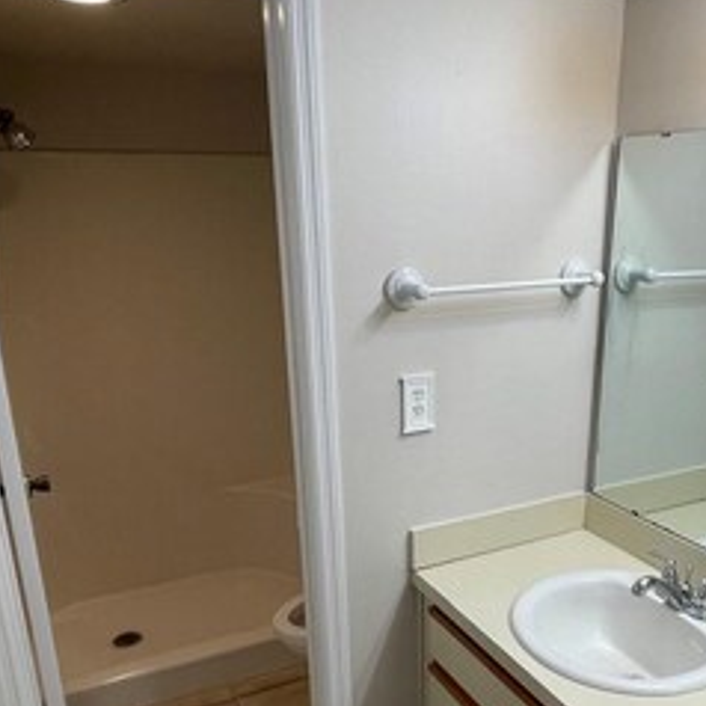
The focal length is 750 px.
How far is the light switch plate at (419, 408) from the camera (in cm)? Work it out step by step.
Edge pixels: (416, 372), (418, 435)
Actual size ≈ 14.4 cm
Size in pixels = √((418 - 416)² + (435 - 372)²) = 63 px
Distance from the camera = focal length · actual size / size in pixels = 750 · 14.4 / 63 = 171.4 cm
